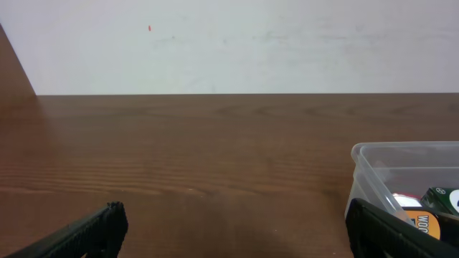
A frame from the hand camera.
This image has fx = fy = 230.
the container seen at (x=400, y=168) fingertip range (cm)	25.7
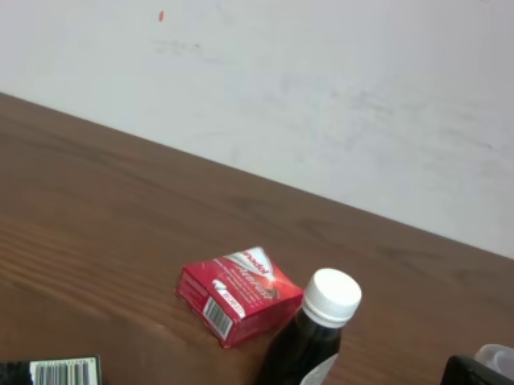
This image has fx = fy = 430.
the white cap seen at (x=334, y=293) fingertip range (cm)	16.0
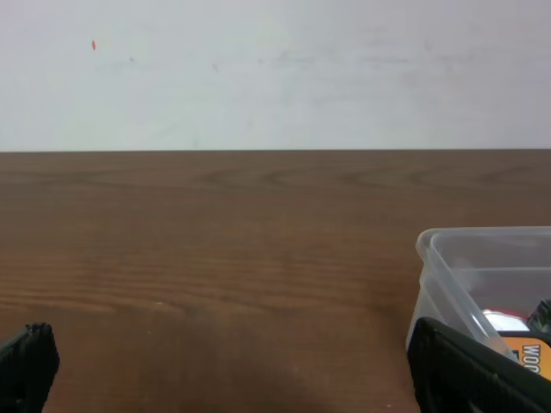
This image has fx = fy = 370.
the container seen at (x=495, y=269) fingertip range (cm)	26.0
